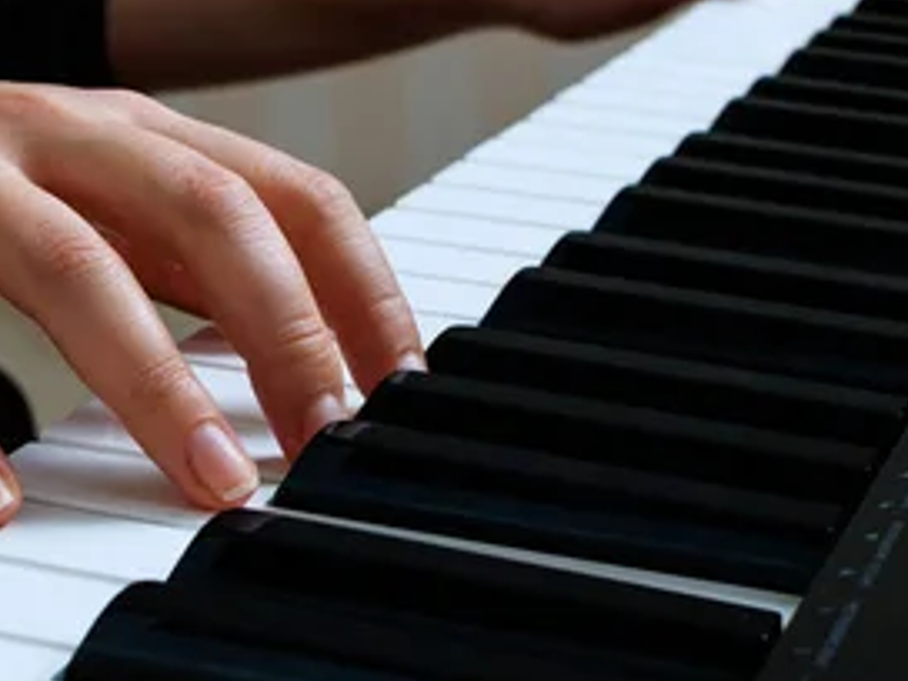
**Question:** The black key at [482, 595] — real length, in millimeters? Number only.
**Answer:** 83

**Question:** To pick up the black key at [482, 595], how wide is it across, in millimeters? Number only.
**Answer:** 11

